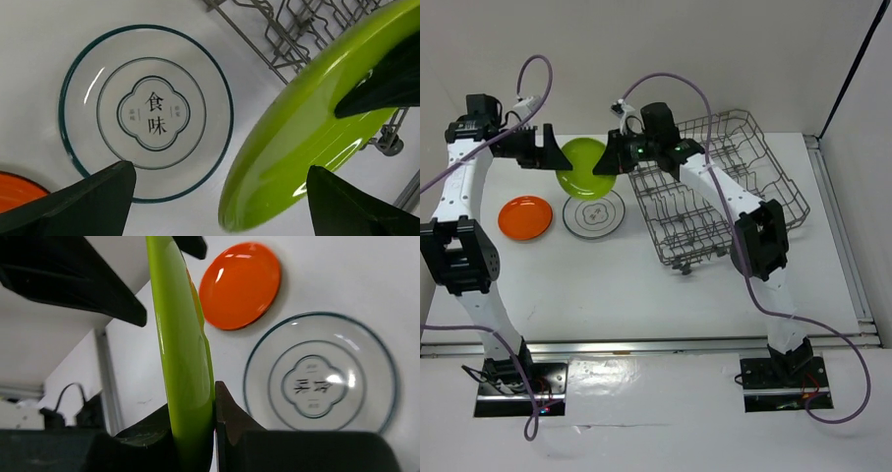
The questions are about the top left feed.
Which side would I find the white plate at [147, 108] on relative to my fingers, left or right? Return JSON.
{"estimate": "left"}
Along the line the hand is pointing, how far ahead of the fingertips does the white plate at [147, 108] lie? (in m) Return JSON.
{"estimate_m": 0.160}
